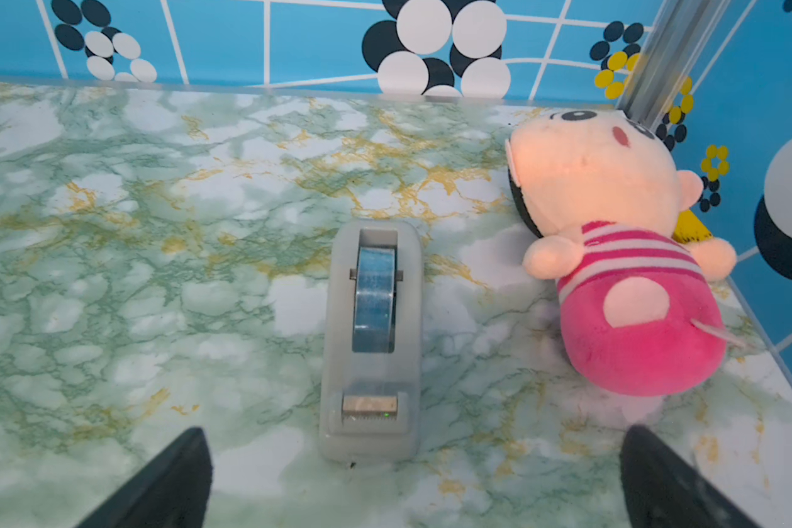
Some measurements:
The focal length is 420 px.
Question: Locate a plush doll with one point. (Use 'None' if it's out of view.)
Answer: [627, 266]

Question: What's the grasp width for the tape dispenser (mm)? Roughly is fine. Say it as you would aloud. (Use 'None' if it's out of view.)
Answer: fifty millimetres

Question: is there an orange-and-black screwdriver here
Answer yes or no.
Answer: no

